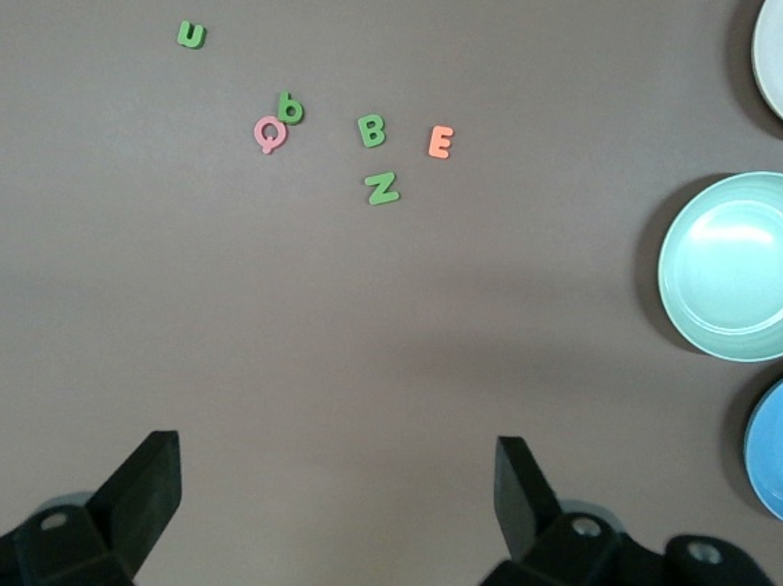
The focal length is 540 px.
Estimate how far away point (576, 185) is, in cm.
56.6
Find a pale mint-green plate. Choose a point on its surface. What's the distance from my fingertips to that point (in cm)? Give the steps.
Where the fingertips would meet: at (338, 462), depth ≈ 16.4 cm
Pale mint-green plate: at (735, 253), depth ≈ 56.3 cm
Forward = object depth − fingertip depth = 56.3 − 16.4 = 39.9 cm
Right of the fingertips ≈ 39.5 cm
Down from the fingertips ≈ -6.9 cm
Distance = √(forward² + right² + down²) = √(39.9² + 39.5² + (-6.9)²) = 56.6 cm
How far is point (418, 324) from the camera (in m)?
0.584
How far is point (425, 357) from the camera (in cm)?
58.8
